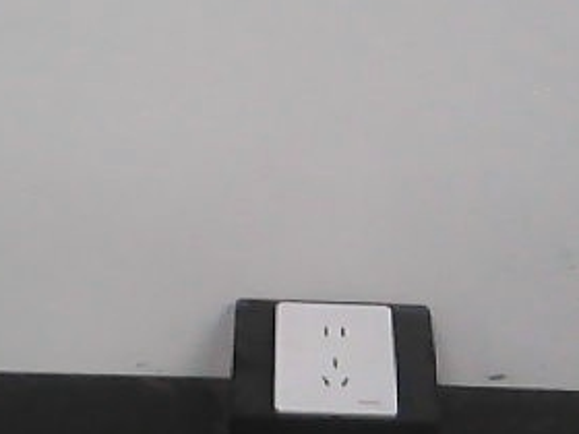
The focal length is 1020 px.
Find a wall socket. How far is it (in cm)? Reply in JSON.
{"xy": [336, 358], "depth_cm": 74.2}
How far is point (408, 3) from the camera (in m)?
0.715
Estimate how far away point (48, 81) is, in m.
0.732
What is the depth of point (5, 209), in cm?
76.3
